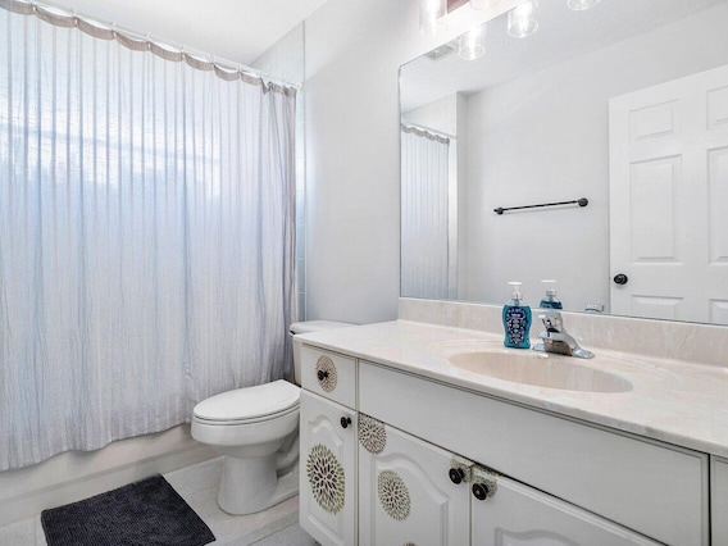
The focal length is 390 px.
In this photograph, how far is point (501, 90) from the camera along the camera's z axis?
1394 mm

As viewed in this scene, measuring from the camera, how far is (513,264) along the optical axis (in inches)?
54.1

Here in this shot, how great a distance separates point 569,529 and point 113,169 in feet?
6.55

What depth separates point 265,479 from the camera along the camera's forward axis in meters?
1.70

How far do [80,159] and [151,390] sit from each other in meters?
1.07

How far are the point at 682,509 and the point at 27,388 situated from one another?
204cm

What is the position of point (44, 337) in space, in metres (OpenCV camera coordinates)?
(-1.30, 0.26, 1.54)

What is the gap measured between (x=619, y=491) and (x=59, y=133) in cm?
213

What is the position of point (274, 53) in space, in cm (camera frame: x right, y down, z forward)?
(-58, -141, 251)

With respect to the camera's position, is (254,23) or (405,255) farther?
(254,23)

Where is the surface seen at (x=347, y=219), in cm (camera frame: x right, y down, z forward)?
(-9, -27, 204)

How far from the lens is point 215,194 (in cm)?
198

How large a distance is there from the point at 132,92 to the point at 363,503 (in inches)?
75.6

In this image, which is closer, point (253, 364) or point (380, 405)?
point (380, 405)

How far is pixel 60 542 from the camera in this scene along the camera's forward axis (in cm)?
140

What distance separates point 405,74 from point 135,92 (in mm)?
1225

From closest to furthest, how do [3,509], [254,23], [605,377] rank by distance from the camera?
[605,377] → [3,509] → [254,23]

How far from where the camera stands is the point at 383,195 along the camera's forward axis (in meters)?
1.85

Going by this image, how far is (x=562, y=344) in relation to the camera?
3.62 ft

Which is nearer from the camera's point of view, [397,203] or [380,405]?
[380,405]

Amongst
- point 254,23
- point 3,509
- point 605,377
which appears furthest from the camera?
point 254,23

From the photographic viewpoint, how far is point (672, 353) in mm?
1037

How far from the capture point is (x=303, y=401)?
1.37m
